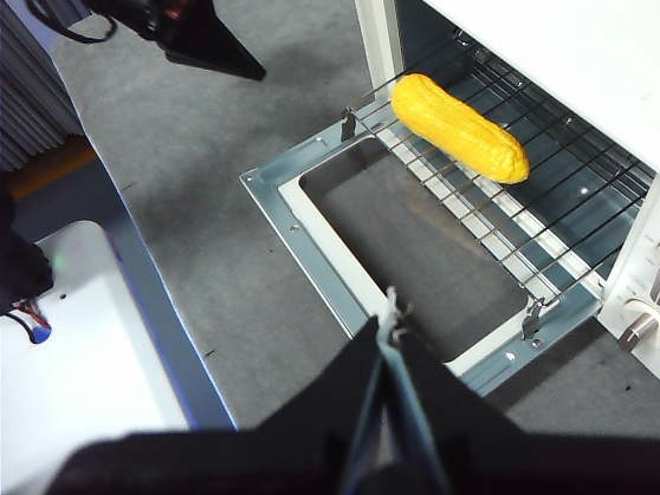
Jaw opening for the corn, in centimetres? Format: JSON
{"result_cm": 3.9}
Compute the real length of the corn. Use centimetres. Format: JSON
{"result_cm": 12.9}
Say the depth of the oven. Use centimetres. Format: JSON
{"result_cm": 44.0}
